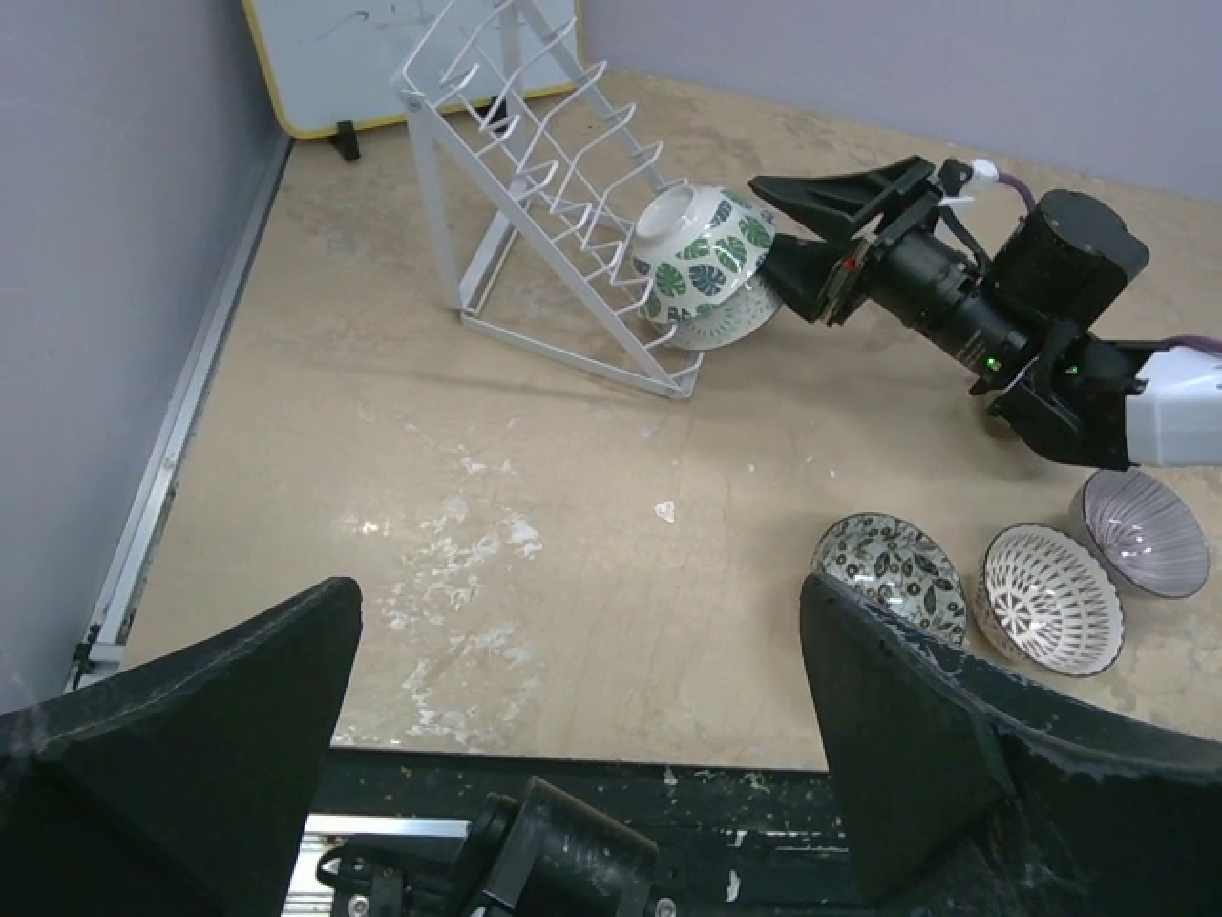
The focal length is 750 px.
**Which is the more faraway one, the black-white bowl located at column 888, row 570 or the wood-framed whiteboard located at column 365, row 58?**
The wood-framed whiteboard.

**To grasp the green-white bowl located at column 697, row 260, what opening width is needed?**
3.7in.

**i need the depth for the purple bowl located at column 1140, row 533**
24.0in.

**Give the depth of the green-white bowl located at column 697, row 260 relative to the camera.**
20.6in.

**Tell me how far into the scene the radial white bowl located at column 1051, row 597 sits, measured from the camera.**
22.0in.

